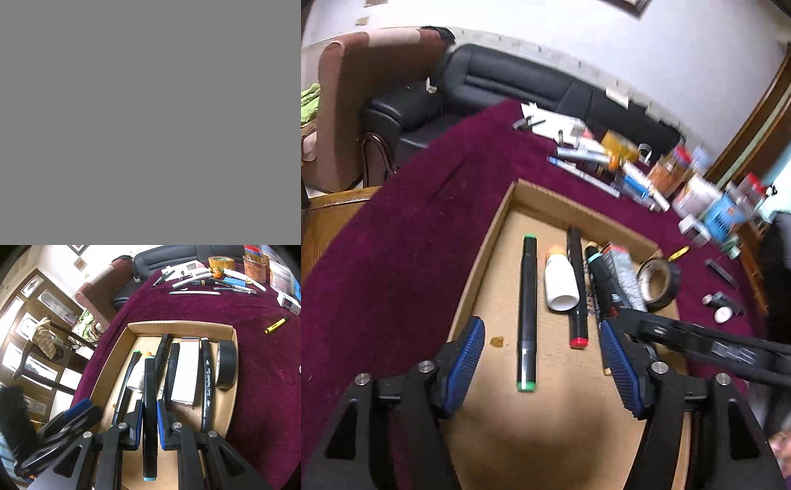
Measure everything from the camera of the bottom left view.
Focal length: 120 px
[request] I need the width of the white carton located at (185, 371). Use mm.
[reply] about 27 millimetres
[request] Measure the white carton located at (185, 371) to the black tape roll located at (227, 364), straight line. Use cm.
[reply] about 5.4 centimetres
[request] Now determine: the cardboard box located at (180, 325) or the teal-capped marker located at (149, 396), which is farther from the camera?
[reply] the cardboard box
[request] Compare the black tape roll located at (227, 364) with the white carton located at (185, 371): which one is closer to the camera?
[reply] the black tape roll
